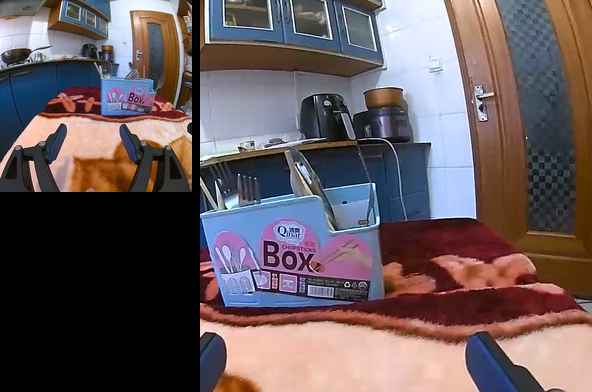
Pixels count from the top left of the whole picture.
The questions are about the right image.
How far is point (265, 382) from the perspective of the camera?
15.5cm

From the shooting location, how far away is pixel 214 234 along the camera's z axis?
26.8cm

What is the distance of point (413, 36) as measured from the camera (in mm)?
1603

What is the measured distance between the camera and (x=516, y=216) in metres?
1.389

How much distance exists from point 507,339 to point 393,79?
5.782 feet

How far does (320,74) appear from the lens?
1718 millimetres

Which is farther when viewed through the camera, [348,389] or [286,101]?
[286,101]

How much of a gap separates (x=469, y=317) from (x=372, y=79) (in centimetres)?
182.6

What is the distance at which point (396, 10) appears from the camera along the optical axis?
1611 millimetres

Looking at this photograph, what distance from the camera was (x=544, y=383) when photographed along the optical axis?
0.141m

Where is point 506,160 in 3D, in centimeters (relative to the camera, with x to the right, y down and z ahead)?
(54.2, -18.5, 137.3)

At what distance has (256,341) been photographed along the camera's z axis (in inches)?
7.95

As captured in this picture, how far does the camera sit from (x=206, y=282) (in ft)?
1.108

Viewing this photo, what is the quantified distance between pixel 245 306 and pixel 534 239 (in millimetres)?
1387

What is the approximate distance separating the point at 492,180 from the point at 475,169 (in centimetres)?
10.9

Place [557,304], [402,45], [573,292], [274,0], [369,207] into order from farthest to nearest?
1. [402,45]
2. [573,292]
3. [274,0]
4. [369,207]
5. [557,304]

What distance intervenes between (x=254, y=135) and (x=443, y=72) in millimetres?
1065

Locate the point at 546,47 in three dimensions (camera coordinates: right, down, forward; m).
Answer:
(0.747, -0.740, 1.170)

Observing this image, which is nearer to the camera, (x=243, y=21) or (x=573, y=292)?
(x=243, y=21)

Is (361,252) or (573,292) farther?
(573,292)

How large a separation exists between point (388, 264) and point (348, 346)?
0.174 meters

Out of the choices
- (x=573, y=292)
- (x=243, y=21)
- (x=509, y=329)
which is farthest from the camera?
(x=573, y=292)

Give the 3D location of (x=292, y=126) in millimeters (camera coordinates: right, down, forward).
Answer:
(-559, -399, 1550)
